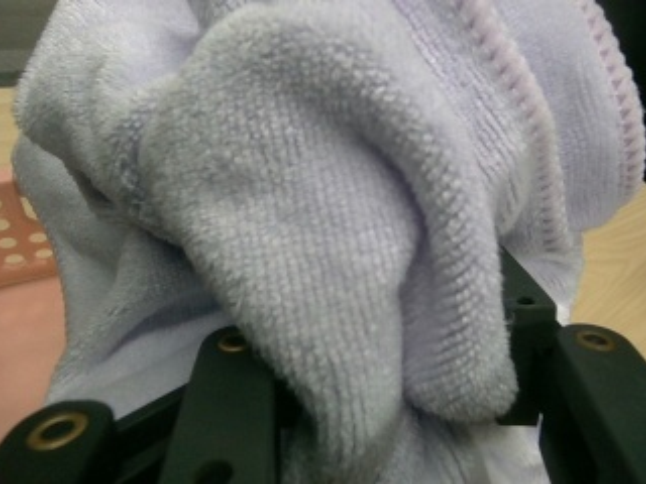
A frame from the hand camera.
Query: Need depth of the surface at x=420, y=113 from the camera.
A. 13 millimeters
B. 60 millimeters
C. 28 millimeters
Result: B.
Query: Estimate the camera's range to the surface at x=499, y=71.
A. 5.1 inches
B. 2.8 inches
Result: B.
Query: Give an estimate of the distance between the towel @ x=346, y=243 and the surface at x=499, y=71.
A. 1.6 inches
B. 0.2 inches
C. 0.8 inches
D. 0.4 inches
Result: A.
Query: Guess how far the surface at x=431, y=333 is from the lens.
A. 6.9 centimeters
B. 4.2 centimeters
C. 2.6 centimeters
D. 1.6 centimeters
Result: A.
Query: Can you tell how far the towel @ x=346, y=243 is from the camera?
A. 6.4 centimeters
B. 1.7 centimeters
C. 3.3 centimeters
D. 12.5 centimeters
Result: A.
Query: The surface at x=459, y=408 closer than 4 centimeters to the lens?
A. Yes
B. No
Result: B.
